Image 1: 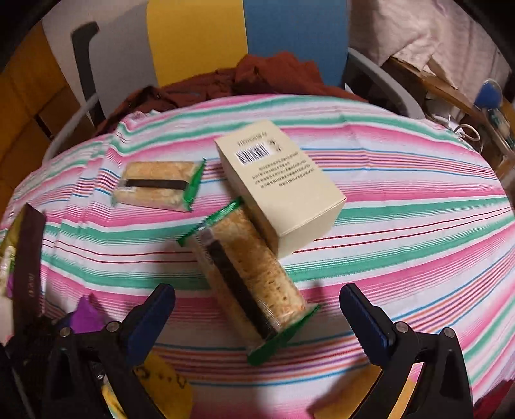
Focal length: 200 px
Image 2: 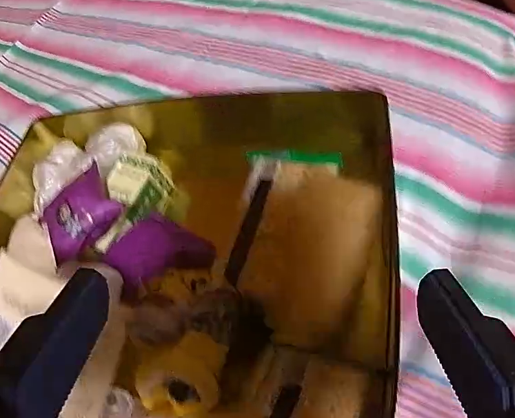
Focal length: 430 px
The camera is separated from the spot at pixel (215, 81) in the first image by 47 cm.
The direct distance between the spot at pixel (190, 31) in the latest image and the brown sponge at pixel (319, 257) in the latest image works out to 28 cm.
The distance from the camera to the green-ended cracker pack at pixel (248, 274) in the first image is 13 cm.
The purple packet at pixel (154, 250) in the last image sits 25 cm from the camera.
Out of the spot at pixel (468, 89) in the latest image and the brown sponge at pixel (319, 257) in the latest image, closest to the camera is the brown sponge at pixel (319, 257) in the latest image.
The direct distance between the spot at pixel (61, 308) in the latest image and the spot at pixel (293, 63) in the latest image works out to 29 cm.
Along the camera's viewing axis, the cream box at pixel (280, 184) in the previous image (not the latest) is 12 cm out.
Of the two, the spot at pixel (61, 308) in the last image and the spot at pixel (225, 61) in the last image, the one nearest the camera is the spot at pixel (61, 308) in the last image.
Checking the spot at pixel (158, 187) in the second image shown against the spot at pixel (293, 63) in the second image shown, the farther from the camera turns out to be the spot at pixel (293, 63) in the second image shown.
